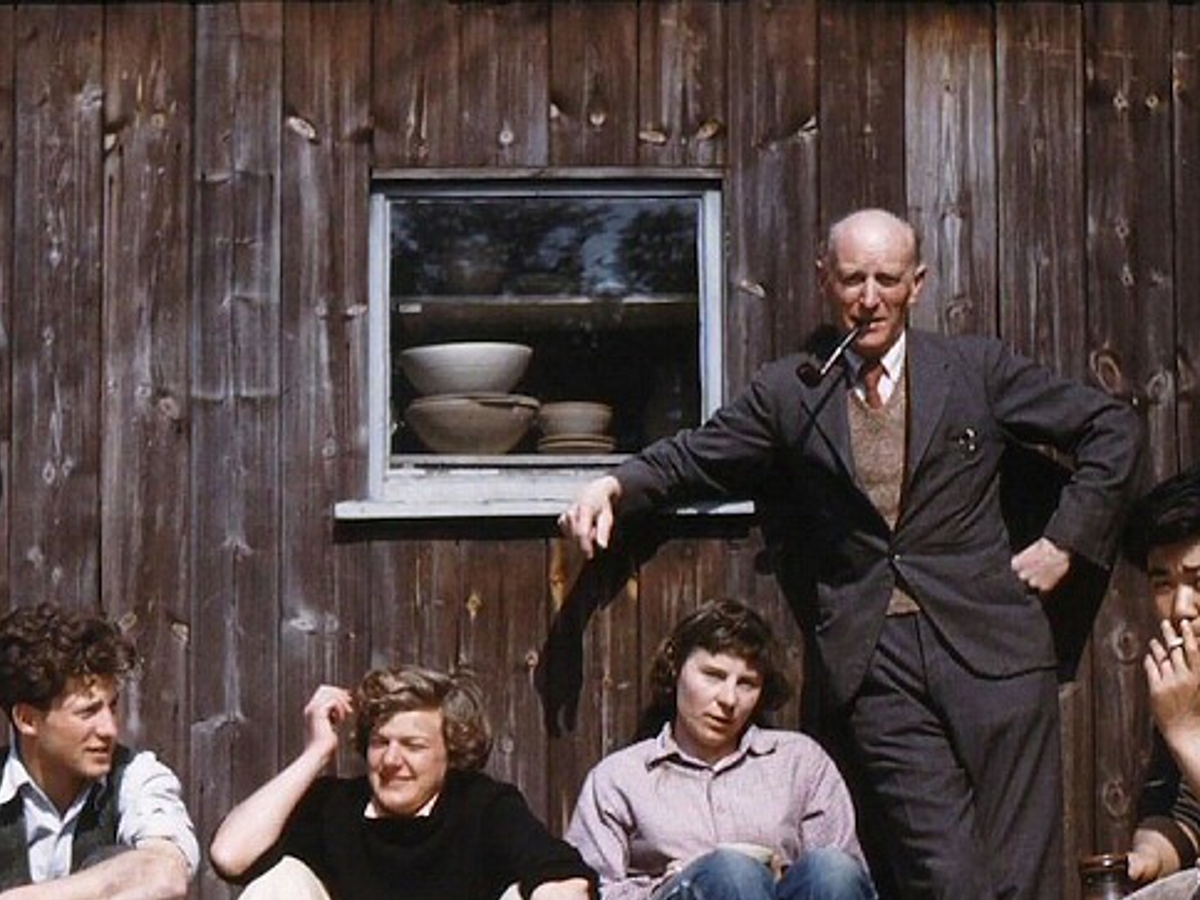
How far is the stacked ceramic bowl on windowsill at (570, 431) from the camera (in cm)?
688.3
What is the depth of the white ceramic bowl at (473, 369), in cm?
686.3
